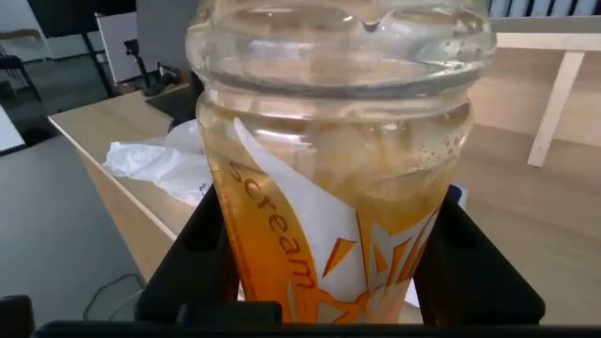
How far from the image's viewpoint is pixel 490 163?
0.45m

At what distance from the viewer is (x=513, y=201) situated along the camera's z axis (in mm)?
380

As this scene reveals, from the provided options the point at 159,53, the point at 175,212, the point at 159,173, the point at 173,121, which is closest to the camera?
the point at 159,173

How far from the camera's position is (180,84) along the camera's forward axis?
3.331 feet

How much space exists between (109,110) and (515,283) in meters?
1.06

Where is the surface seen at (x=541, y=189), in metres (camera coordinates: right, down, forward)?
(0.307, 0.023, 0.391)

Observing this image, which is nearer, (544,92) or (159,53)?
(544,92)

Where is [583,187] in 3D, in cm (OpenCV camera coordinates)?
(35.4, 2.0, 38.4)

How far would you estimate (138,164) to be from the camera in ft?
1.17

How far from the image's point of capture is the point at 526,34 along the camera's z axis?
0.38 m

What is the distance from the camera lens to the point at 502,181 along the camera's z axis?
0.41 metres

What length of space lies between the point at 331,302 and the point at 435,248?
32 mm

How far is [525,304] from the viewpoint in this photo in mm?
64

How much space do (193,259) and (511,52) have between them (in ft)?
1.86

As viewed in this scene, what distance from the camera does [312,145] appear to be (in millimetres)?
64

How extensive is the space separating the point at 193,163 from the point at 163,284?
323 mm

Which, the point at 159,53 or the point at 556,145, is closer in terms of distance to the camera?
the point at 556,145
